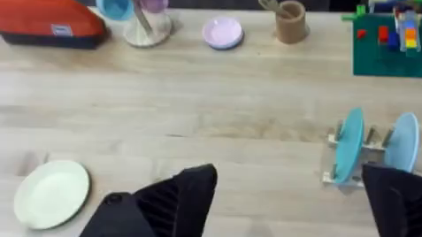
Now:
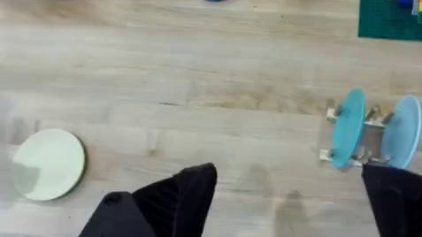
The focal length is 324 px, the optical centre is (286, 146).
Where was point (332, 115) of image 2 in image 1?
[333, 140]
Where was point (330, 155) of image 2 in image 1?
[332, 176]
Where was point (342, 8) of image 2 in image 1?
[337, 52]
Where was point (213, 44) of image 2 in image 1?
[220, 84]
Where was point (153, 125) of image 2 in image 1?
[159, 155]
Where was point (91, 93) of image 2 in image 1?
[103, 127]
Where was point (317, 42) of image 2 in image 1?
[316, 80]
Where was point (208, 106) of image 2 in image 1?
[213, 137]
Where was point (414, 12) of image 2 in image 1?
[402, 49]
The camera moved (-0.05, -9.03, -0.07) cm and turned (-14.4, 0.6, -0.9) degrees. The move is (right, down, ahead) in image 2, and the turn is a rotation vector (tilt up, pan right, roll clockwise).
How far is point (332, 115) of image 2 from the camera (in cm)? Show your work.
In image 1: (333, 140)
Lens distortion: small
Without the rotation = (333, 140) rotated by (14.4, -0.6, 0.9) degrees = (332, 57)
Parallax in y = 57 - 115 = -58 px
Pixels from centre = 57 - 146 = -89 px
Depth = (focal length · move down - pixels from centre · move ahead) / parallax = (324 · (-9.03) - (-89) · (-0.07)) / (-58) = (-2925.72 - 6.23) / (-58) = -2931.95 / (-58) = 50.6 cm
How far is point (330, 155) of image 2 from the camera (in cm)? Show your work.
In image 1: (332, 176)
Lens distortion: small
Without the rotation = (332, 176) rotated by (14.4, -0.6, 0.9) degrees = (329, 95)
Parallax in y = 95 - 155 = -60 px
Pixels from centre = 95 - 146 = -51 px
Depth = (focal length · move down - pixels from centre · move ahead) / parallax = (324 · (-9.03) - (-51) · (-0.07)) / (-60) = (-2925.72 - 3.57) / (-60) = -2929.29 / (-60) = 48.8 cm
